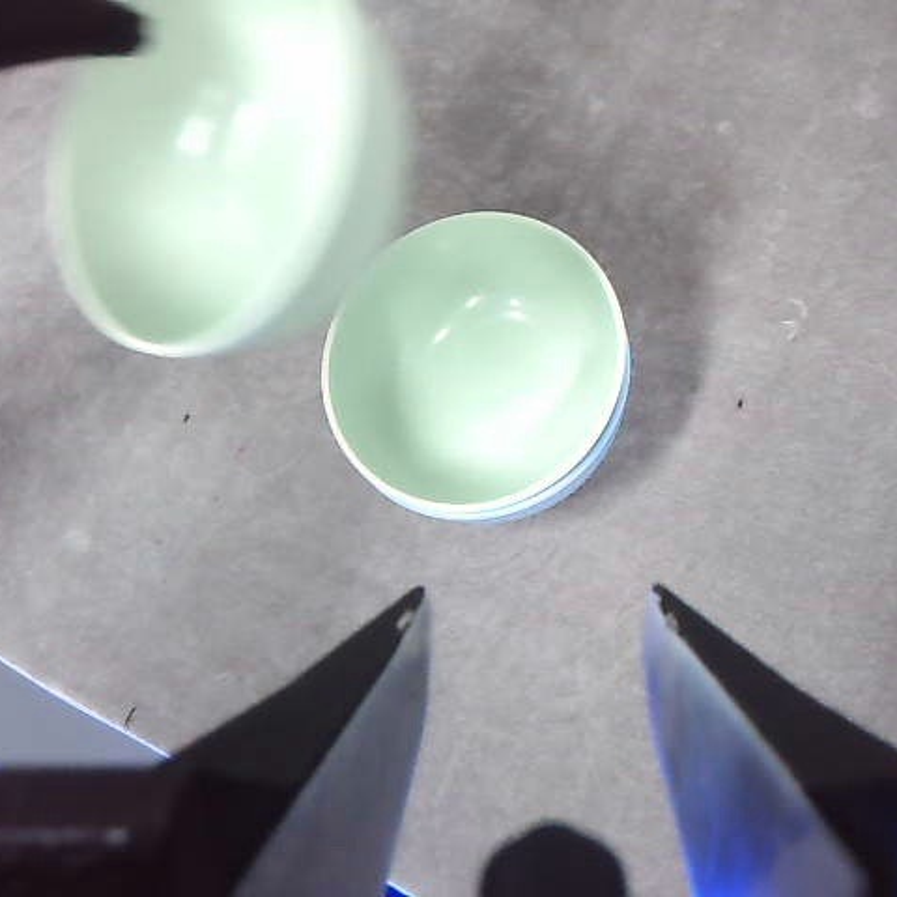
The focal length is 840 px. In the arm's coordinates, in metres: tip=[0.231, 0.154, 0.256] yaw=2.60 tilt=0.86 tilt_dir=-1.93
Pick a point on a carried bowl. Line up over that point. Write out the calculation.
Carried bowl: at (217, 176)
Going straight down, the gripper lands at: (650, 774)
Gap right in the image ≈ -0.165 m
Gap up in the image ≈ 0.228 m
Image right, in the arm's axes = (cos(yaw), sin(yaw)) = (cos(2.60), sin(2.60)) = (-0.857, 0.516)
Image up, in the arm's axes = (-sin(yaw), cos(yaw)) = (-0.516, -0.857)
Move = gap right × image right + gap up × image up = -0.165 × (-0.857, 0.516) + 0.228 × (-0.516, -0.857) = (0.024, -0.281) m
Goal = tip + move = (0.231, 0.154) + (0.024, -0.281) = (0.255, -0.127) m
Length of the move = √(0.024² + (-0.281)²) = 0.282 m
Lined up before the move (within 0.02 m)? 0.282 ≥ 0.02, so no
